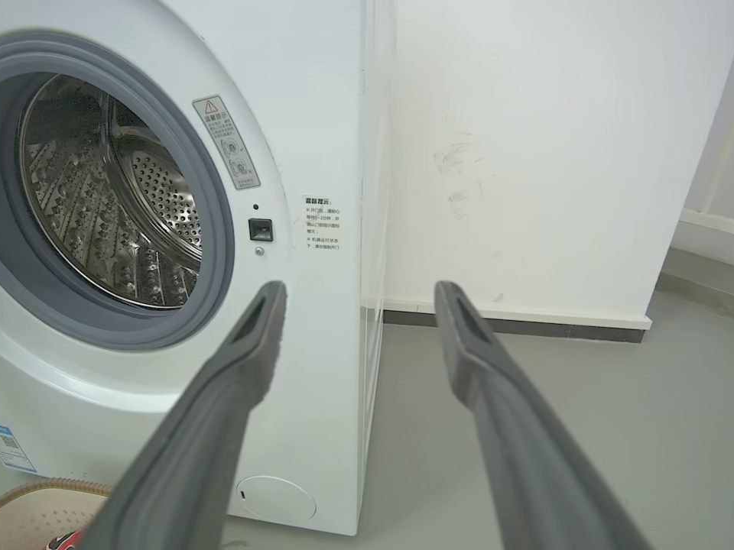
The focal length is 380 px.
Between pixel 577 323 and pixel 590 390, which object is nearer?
pixel 590 390

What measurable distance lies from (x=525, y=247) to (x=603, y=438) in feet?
1.432

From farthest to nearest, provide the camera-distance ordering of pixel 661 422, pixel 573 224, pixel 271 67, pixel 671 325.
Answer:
pixel 671 325 > pixel 573 224 > pixel 661 422 > pixel 271 67

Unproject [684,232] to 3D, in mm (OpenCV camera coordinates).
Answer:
(1139, -153, 1352)

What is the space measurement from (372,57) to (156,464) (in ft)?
1.088

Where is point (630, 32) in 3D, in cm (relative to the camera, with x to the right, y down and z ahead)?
(51.2, -47.2, 71.9)

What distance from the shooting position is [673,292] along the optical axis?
48.86 inches

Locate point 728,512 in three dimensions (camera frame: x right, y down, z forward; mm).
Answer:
(589, 388, 597)

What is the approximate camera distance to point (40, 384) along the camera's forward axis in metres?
0.476

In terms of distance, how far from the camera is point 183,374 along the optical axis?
1.519 ft

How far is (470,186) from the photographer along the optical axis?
887 millimetres

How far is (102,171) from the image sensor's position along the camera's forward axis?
71.9cm

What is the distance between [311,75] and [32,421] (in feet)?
2.047

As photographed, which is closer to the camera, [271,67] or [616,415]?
[271,67]

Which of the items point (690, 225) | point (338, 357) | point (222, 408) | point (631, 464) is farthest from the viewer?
point (690, 225)

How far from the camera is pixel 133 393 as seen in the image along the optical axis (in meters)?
0.483

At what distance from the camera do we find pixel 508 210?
898mm

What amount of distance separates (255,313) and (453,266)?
0.915 m

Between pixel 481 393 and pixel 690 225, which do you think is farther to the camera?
pixel 690 225

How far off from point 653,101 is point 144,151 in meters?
1.043

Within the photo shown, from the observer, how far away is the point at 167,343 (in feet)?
1.438

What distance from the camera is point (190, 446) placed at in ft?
0.209

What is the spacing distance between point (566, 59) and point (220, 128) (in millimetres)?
750
